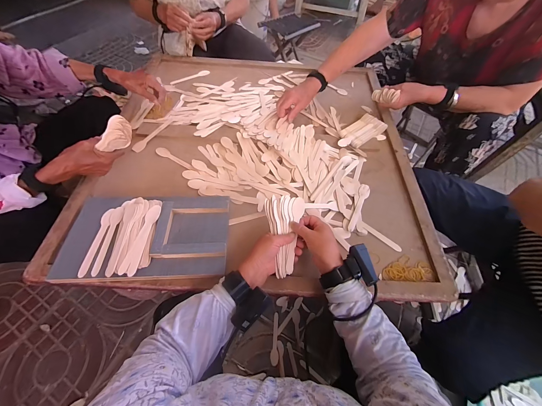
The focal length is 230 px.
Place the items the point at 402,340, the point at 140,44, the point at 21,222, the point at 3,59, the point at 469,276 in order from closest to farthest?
the point at 402,340
the point at 21,222
the point at 3,59
the point at 469,276
the point at 140,44

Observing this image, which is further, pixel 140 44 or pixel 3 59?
pixel 140 44

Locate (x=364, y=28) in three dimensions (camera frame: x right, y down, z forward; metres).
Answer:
(0.275, -0.514, 0.674)

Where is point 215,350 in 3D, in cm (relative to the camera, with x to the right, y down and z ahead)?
(-9.0, 24.0, 37.3)

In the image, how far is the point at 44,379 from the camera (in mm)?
704

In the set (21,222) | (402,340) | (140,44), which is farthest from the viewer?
(140,44)

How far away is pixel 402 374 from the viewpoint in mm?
319

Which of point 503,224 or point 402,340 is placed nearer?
point 402,340

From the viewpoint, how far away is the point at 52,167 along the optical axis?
1.594 feet

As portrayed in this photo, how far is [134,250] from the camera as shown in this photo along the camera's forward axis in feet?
1.485

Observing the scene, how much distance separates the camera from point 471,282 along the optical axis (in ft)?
2.791

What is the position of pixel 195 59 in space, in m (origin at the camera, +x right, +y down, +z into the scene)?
(-0.300, -0.569, 0.907)

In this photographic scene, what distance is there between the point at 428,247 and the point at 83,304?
109.9cm

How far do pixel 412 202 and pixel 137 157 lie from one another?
0.736m

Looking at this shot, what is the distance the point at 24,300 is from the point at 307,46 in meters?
2.203

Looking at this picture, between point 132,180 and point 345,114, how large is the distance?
2.196 ft

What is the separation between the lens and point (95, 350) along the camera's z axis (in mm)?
752

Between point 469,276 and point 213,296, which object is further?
point 469,276

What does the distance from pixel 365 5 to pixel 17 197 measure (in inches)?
84.96

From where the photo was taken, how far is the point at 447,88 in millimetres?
638

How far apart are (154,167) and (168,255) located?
28.2cm

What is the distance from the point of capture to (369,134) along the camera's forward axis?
68.4 cm

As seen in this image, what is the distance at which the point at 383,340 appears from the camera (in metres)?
0.346
